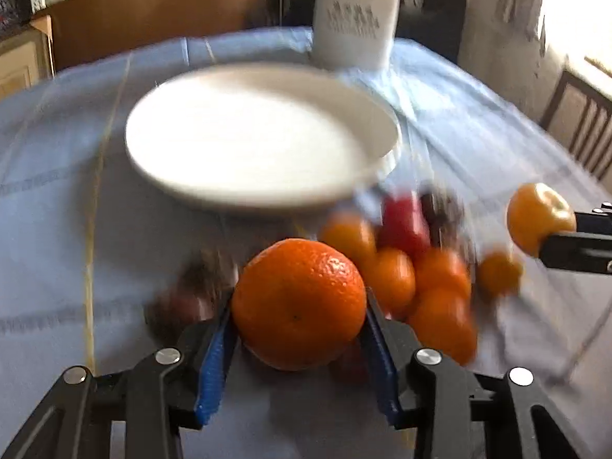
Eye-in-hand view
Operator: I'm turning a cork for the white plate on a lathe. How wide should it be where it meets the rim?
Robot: 238 millimeters
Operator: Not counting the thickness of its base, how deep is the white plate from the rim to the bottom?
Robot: 32 millimeters
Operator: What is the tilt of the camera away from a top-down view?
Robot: 42 degrees
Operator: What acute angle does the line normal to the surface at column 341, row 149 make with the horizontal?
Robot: 88 degrees
